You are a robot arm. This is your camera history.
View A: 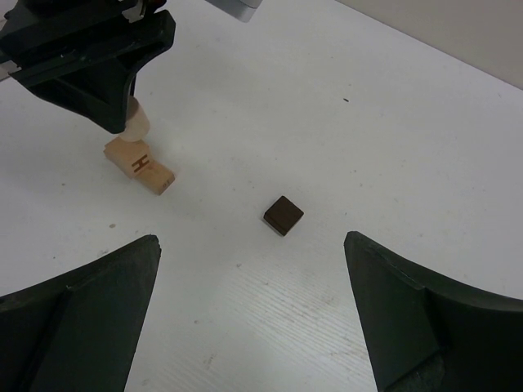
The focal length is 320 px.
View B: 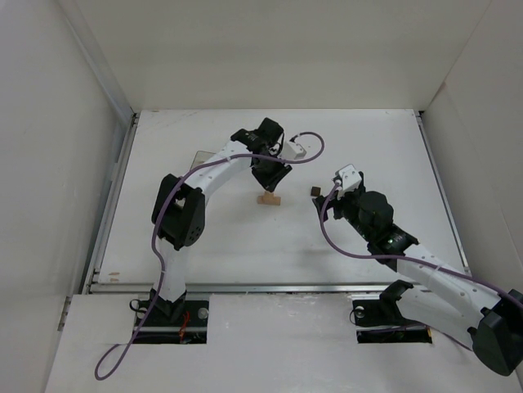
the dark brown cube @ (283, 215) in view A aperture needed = 1 in
